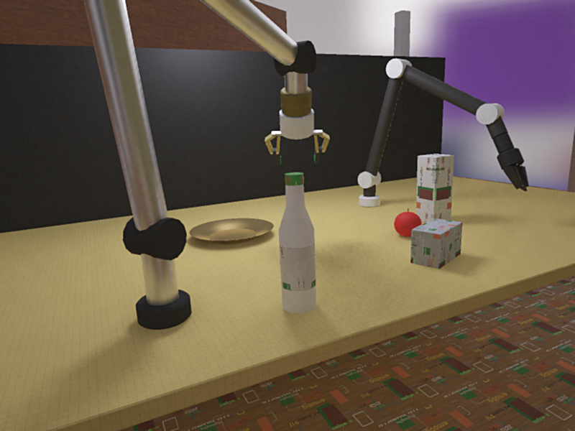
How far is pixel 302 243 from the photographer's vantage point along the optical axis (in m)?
0.651

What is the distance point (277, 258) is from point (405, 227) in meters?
0.346

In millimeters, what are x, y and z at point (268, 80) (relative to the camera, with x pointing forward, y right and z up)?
(1603, -76, 535)

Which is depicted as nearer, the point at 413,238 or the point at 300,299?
the point at 300,299

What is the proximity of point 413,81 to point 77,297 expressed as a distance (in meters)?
1.085

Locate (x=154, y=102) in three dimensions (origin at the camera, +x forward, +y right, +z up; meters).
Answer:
(1.434, -0.470, 0.402)

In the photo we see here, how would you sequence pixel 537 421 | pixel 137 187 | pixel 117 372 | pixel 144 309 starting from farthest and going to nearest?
1. pixel 537 421
2. pixel 144 309
3. pixel 137 187
4. pixel 117 372

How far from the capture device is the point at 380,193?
65.89 inches

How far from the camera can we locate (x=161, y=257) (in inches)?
24.32

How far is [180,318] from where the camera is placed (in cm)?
65.4

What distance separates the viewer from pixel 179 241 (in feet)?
2.124

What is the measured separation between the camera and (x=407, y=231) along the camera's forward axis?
3.418ft

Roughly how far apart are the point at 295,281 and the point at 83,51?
1132mm

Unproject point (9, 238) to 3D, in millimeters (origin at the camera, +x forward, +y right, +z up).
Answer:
(1231, -846, -71)

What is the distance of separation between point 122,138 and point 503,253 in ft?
2.704

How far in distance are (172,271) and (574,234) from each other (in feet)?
3.246

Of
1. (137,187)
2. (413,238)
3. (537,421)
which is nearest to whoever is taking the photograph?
(137,187)

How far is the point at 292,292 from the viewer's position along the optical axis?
672mm

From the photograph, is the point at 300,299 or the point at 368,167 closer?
the point at 300,299

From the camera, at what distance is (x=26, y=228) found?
1334 millimetres

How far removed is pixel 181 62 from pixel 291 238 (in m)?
1.064

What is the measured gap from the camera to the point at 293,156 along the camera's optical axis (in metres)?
1.716
